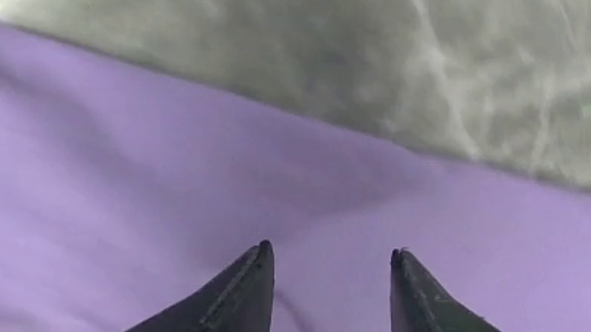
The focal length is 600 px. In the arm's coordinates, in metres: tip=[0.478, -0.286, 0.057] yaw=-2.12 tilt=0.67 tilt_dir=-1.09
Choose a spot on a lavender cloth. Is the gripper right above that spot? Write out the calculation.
Lavender cloth: at (61, 187)
Spot straight below the gripper: (287, 209)
Gap right in the image ≈ -0.062 m
Gap up in the image ≈ 0.014 m
Image right, in the arm's axes = (cos(yaw), sin(yaw)) = (cos(-2.12), sin(-2.12)) = (-0.522, -0.853)
Image up, in the arm's axes = (-sin(yaw), cos(yaw)) = (0.853, -0.522)
Move = gap right × image right + gap up × image up = -0.062 × (-0.522, -0.853) + 0.014 × (0.853, -0.522) = (0.044, 0.046) m
Goal = tip + move = (0.478, -0.286) + (0.044, 0.046) = (0.522, -0.240) m
Distance to move = √(0.044² + 0.046²) = 0.064 m
Lined up (within 0.02 m)? 0.064 ≥ 0.02, so no
